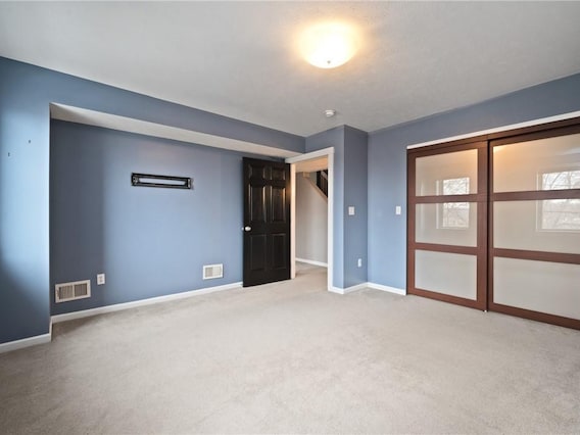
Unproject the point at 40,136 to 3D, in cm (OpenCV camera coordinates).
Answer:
(-228, -74, 261)

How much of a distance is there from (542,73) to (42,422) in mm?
4698

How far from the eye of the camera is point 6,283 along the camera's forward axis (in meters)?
2.49

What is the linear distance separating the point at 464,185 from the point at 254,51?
3.00 meters

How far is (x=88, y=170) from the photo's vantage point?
3325 millimetres

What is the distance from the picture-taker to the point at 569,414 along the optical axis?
1619mm

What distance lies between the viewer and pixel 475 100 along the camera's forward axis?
10.8ft

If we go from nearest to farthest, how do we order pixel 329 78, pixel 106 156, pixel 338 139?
pixel 329 78 < pixel 106 156 < pixel 338 139

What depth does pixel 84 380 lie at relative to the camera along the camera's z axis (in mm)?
1999

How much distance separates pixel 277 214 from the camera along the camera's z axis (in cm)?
495

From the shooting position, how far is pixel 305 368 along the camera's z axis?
6.99ft

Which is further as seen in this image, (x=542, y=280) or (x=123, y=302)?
(x=123, y=302)

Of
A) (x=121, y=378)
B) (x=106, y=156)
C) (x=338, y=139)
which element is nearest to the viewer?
(x=121, y=378)

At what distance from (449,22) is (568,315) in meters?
3.06

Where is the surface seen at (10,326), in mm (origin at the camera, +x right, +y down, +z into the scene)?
(-2434, 948, 2496)

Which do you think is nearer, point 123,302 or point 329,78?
point 329,78

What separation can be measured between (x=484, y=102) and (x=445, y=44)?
1.56 metres

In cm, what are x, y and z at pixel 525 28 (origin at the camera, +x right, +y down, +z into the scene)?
(171, -137, 202)

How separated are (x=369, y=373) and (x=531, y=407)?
952 mm

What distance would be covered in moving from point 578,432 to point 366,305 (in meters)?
2.21

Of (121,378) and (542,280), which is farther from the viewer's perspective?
(542,280)

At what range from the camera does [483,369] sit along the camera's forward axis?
6.91ft

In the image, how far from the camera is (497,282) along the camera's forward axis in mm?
3336
